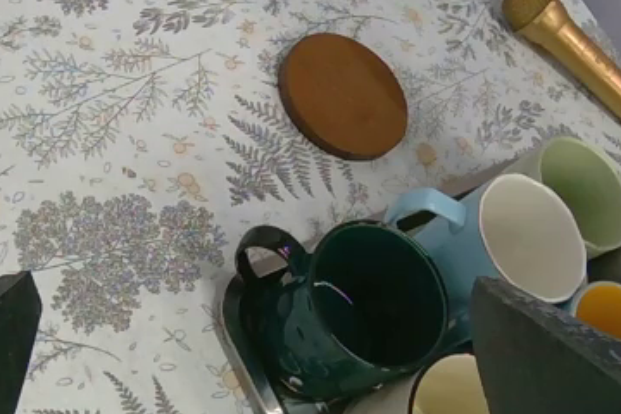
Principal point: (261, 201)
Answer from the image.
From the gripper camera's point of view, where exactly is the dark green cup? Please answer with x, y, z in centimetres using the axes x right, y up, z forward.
(5.8, -7.5, 47.8)
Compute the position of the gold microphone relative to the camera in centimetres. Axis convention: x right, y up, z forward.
(25.6, 17.8, 69.2)
